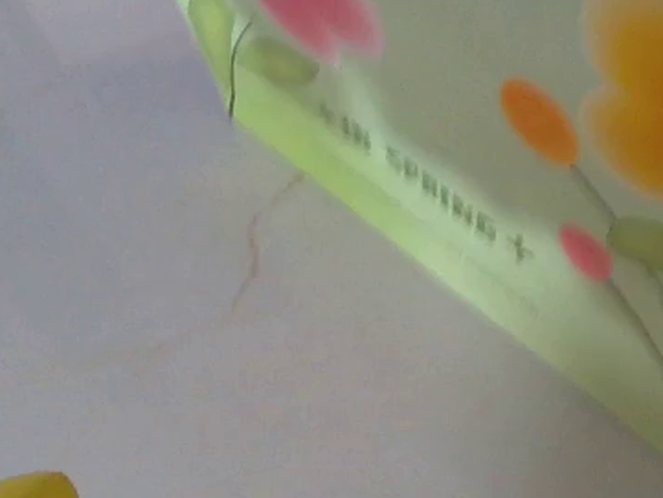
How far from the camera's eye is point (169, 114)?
0.898ft

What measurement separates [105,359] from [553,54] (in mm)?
156

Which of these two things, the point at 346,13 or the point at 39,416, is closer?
the point at 346,13

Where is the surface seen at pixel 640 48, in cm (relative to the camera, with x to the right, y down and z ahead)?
(3.7, -2.4, 8.2)

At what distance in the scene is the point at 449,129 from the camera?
0.442ft

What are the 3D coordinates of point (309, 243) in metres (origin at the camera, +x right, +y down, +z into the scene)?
(-0.006, -0.002, 0.218)

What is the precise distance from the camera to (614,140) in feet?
0.319

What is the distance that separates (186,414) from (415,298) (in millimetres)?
66

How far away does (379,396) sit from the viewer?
0.180 meters

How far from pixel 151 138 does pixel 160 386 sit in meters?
0.104

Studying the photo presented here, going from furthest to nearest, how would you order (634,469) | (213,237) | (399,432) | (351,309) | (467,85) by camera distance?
(213,237), (351,309), (399,432), (634,469), (467,85)

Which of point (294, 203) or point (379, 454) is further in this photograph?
point (294, 203)

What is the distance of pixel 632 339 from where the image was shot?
13.1cm

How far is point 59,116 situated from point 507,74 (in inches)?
8.78

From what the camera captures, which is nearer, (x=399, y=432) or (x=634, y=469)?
(x=634, y=469)

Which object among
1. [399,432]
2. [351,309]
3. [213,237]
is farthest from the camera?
[213,237]

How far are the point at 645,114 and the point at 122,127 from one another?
0.221m

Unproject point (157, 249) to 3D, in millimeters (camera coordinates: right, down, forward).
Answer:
(-53, 0, 231)

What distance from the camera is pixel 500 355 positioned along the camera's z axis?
0.179 metres

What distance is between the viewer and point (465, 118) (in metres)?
0.126

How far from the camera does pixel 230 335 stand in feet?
0.667

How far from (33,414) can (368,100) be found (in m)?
0.123

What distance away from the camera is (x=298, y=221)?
22.4 centimetres
